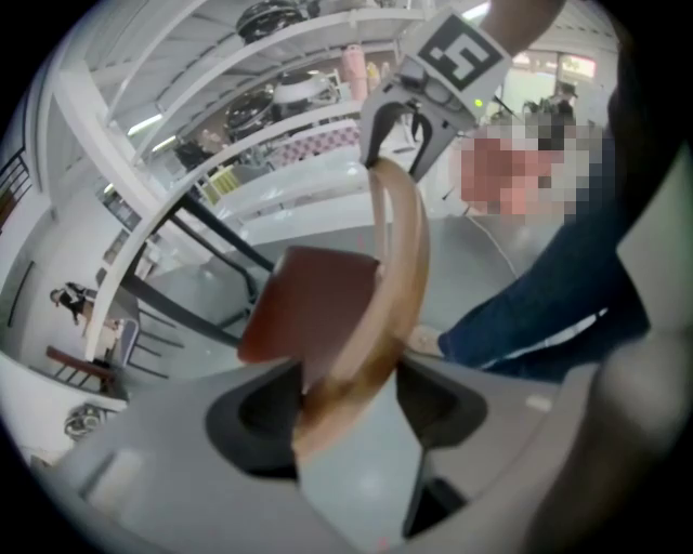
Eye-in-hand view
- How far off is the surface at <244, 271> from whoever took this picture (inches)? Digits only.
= 40.3
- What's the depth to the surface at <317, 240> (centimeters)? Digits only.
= 113.3
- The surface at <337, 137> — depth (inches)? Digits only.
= 54.3
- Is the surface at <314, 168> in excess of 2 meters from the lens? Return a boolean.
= False
